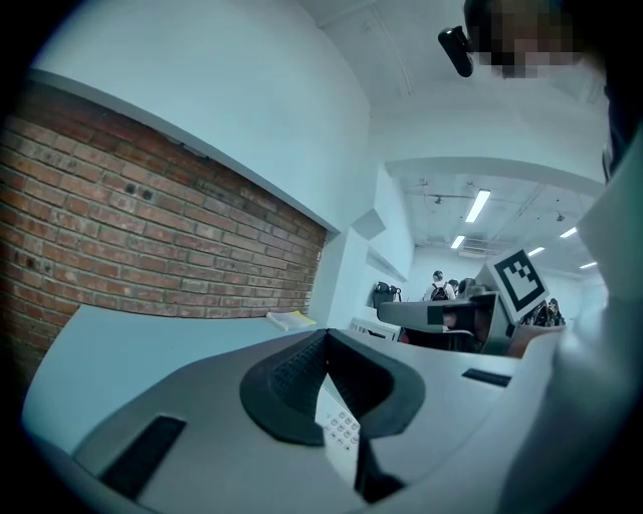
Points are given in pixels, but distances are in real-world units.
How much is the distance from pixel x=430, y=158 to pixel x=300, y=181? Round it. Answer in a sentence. The distance separating pixel x=430, y=158 and pixel x=300, y=181 is roughly 106 cm.
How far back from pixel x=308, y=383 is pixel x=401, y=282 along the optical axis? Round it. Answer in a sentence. The range offset of pixel x=401, y=282 beyond pixel x=308, y=383 is 437 cm.
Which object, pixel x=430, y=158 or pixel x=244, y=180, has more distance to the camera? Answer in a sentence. Looking at pixel x=430, y=158 and pixel x=244, y=180, the one further back is pixel x=430, y=158.
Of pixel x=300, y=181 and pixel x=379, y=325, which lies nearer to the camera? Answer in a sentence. Depth-wise, of pixel x=300, y=181 and pixel x=379, y=325, the nearer is pixel x=300, y=181.
